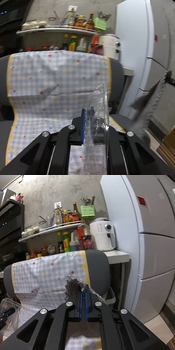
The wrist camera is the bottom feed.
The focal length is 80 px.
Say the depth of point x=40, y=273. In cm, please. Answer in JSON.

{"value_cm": 43.3}

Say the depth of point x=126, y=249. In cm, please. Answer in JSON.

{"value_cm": 58.3}

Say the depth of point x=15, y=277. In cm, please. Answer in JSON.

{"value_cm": 44.0}

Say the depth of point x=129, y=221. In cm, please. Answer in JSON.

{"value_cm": 45.5}

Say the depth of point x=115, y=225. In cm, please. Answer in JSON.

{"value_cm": 70.2}

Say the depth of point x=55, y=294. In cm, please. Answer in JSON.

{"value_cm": 43.3}

